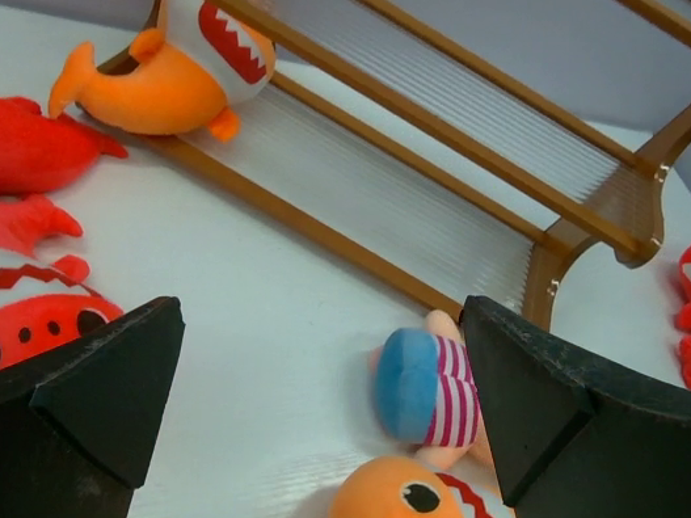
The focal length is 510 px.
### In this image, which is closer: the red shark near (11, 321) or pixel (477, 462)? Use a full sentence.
Of the red shark near (11, 321) and pixel (477, 462), the lower depth value goes to the red shark near (11, 321).

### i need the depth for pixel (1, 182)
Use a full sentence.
The distance from the camera to pixel (1, 182) is 37.3 cm.

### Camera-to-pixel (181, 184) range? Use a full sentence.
The distance between the lens and pixel (181, 184) is 47.2 cm.

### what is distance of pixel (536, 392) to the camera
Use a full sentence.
The camera sees pixel (536, 392) at a depth of 9.6 cm.

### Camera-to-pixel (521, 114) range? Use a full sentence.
Seen from the camera, pixel (521, 114) lies at a depth of 47.3 cm.

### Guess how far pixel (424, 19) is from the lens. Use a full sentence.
Pixel (424, 19) has a depth from the camera of 62.3 cm.

